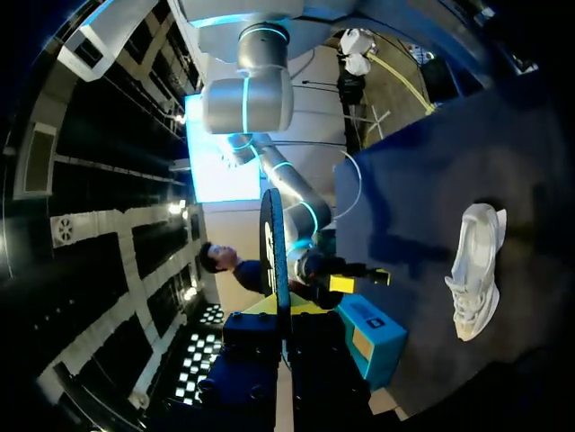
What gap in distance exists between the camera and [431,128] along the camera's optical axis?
0.348m

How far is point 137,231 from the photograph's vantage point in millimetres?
3362

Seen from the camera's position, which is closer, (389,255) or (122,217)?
(389,255)

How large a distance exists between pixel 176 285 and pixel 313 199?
564.4cm

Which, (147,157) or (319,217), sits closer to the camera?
(319,217)

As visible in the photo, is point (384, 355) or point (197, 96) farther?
point (197, 96)

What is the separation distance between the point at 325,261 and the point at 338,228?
70.7 cm

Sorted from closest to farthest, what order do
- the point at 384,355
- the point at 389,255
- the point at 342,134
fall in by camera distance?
the point at 384,355, the point at 389,255, the point at 342,134

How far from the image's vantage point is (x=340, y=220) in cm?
101.3

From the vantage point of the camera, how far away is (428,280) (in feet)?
1.317

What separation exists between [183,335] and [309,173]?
18.495 feet

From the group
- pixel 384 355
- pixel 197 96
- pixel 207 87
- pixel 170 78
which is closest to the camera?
pixel 207 87

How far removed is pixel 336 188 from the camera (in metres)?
1.054

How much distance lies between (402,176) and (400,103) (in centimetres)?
132.3

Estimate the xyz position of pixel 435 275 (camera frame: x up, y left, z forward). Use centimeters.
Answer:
(-14.7, -39.8, 37.5)

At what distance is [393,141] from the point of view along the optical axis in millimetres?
529

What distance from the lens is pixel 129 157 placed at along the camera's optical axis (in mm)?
2946

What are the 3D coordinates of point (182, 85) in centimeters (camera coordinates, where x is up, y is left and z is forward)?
(402.0, 306.0, 395.0)

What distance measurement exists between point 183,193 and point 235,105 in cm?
595.6

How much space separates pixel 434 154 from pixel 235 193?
1.662 metres

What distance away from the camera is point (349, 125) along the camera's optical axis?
7.021 feet

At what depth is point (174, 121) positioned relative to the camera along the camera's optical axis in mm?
4415

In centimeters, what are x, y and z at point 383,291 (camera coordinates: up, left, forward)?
(-26.7, -36.9, 61.8)
